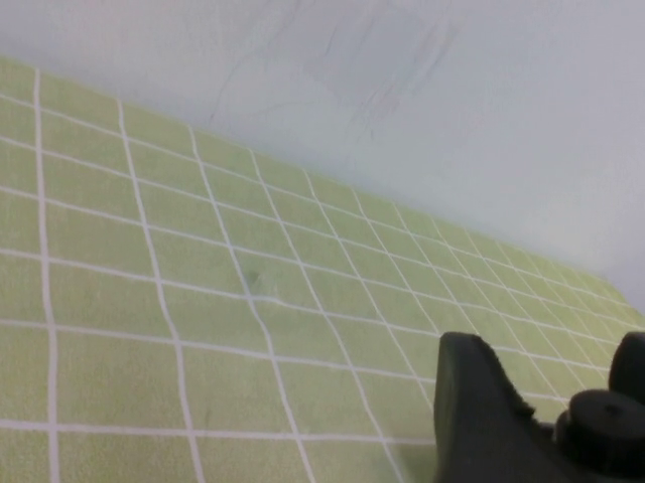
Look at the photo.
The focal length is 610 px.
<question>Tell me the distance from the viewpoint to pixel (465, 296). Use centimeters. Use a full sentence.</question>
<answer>From the viewpoint of this photo, pixel (465, 296) is 45.8 cm away.</answer>
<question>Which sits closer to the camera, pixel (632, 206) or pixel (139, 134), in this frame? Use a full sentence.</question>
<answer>Comparing pixel (632, 206) and pixel (139, 134), the smaller distance from the camera belongs to pixel (139, 134).</answer>
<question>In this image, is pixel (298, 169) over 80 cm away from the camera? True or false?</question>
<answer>false</answer>
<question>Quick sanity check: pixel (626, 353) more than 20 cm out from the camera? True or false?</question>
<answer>false</answer>
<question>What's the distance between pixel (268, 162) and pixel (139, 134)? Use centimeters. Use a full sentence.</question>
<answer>As the crow flies, pixel (268, 162) to pixel (139, 134) is 10.4 cm.</answer>
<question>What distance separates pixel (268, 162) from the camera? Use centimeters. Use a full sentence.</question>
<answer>The distance between the lens and pixel (268, 162) is 45.1 cm.</answer>
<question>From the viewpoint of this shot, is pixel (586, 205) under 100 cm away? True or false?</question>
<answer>true</answer>
